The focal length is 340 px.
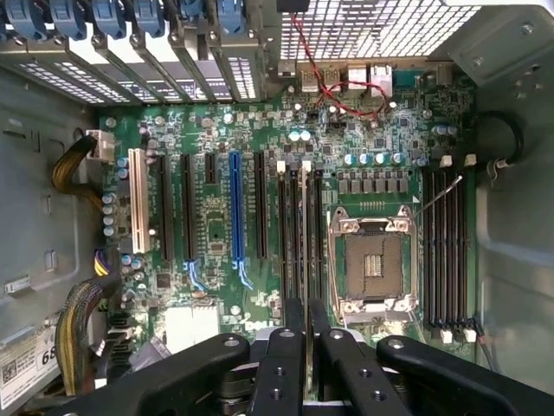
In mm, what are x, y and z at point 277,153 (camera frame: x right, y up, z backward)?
(1, 49, -289)

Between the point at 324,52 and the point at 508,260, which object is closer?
the point at 324,52

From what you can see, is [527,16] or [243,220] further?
[243,220]

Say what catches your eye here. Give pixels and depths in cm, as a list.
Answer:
- CPU socket (370, 265): 29.3 cm
- ram (302, 230): 28.3 cm

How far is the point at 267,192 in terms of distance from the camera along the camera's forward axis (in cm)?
28.8

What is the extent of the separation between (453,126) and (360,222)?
4.36 inches

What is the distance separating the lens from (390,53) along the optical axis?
0.24 meters

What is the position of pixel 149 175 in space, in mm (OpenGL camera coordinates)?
(-107, 31, -287)

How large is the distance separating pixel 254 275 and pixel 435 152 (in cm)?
18.6

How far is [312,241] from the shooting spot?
11.39 inches

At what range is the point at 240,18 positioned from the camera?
16.7cm

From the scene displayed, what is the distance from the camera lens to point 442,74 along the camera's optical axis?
0.27m

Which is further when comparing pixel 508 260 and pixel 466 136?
pixel 466 136

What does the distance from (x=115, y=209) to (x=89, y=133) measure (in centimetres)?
6.4

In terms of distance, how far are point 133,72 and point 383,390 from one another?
0.22 meters

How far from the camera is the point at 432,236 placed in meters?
0.29

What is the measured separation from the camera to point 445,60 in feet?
0.85

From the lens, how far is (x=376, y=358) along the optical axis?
0.10m
